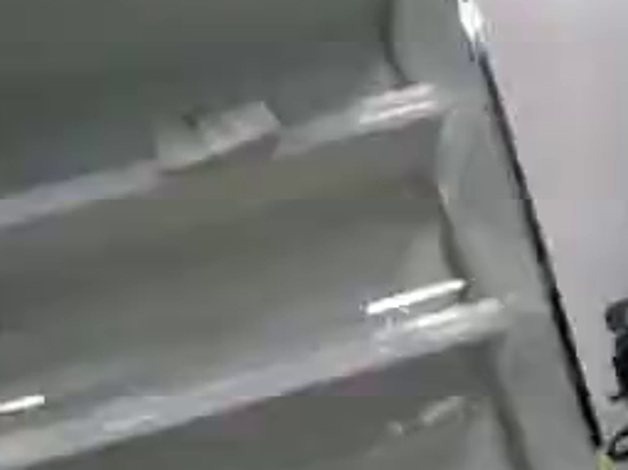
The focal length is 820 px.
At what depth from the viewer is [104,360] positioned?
152.6 centimetres

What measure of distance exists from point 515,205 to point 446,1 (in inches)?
12.61

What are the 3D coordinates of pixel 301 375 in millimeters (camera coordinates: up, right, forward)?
(-194, -14, 1124)

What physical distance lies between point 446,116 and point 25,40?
718mm

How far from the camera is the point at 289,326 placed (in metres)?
1.542

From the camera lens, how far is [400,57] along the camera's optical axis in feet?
5.214

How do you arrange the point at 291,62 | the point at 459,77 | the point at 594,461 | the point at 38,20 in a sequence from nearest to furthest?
the point at 594,461, the point at 459,77, the point at 38,20, the point at 291,62

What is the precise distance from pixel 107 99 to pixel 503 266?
877mm

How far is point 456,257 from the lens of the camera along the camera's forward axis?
4.916 ft

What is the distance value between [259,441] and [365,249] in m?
0.412

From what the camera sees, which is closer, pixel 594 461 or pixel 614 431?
pixel 594 461

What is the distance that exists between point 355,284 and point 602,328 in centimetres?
56.4

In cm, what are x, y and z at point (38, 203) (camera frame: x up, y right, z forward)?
(4.3, -39.2, 124.4)

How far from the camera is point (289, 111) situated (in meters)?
1.642

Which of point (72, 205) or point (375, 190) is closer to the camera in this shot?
point (72, 205)

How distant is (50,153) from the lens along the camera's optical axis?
1631mm

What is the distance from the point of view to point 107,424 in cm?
111.6

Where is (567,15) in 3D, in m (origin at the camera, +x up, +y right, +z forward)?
(0.504, 0.586, 1.859)

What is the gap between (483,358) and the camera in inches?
56.67

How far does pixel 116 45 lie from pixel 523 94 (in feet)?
2.824

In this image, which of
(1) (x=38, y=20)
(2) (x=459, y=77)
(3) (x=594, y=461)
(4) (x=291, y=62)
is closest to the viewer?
(3) (x=594, y=461)

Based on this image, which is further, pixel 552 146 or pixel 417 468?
pixel 552 146

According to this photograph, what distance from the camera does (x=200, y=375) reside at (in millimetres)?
1517
